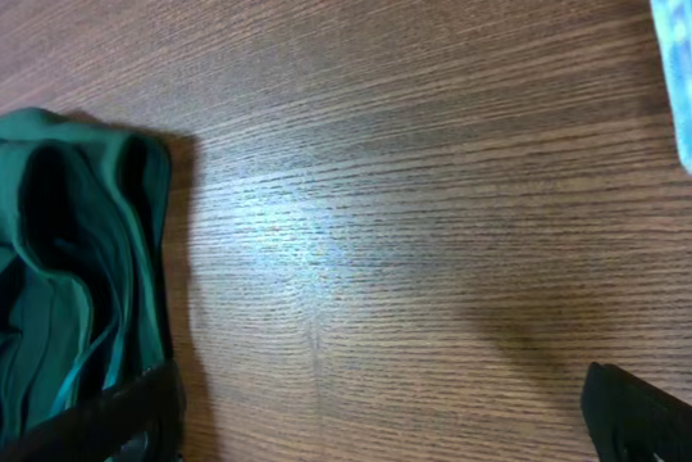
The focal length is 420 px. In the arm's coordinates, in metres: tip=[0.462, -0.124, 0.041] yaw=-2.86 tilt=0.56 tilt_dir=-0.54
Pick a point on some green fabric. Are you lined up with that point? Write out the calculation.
Green fabric: at (77, 173)
Where the gripper would land: (452, 328)
Gap right in the image ≈ -0.169 m
Gap up in the image ≈ 0.057 m
Image right, in the arm's axes = (cos(yaw), sin(yaw)) = (cos(-2.86), sin(-2.86)) = (-0.961, -0.278)
Image up, in the arm's axes = (-sin(yaw), cos(yaw)) = (0.278, -0.961)
Move = gap right × image right + gap up × image up = -0.169 × (-0.961, -0.278) + 0.057 × (0.278, -0.961) = (0.178, -0.008) m
Target = tip + move = (0.462, -0.124) + (0.178, -0.008) = (0.640, -0.132) m
Length of the move = √(0.178² + (-0.008)²) = 0.178 m
Lined up (within 0.02 m)? 0.178 ≥ 0.02, so no
